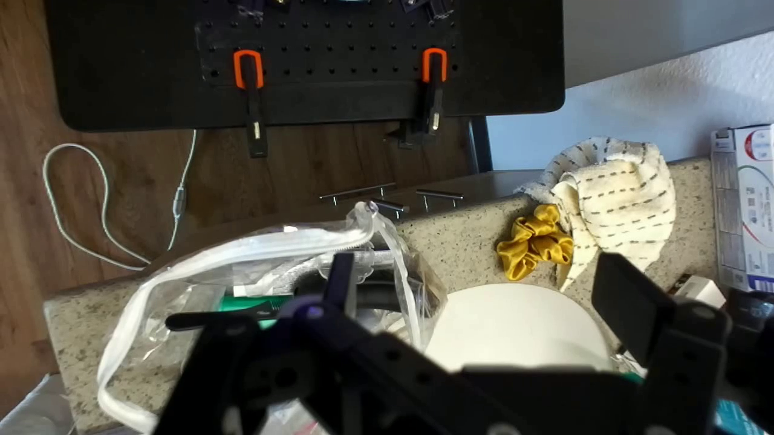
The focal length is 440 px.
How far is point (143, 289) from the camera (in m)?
0.347
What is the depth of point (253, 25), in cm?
48.3
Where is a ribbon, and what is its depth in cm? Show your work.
Pixel: (534, 241)
Endpoints: (497, 256), (564, 231)
Size in pixels = √((564 - 497)² + (256 - 231)²) = 72 px
Real size ≈ 8.8 cm
Distance from the camera = focal length × real size / size in pixels = 440 × 8.8 / 72 = 53.8 cm
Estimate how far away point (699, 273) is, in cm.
64.0
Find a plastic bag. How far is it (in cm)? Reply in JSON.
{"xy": [266, 243], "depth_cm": 30.4}
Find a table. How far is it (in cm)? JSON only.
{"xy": [462, 247], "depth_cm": 53.8}
